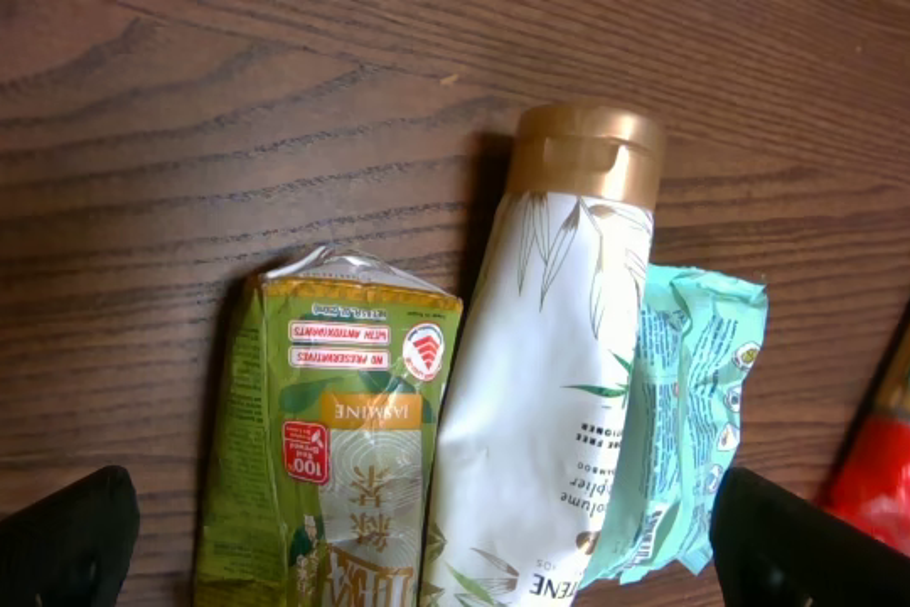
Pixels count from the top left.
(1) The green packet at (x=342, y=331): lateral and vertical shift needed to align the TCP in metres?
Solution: Just 0.017 m left and 0.008 m up.
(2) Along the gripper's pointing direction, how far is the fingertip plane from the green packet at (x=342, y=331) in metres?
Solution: Roughly 0.045 m.
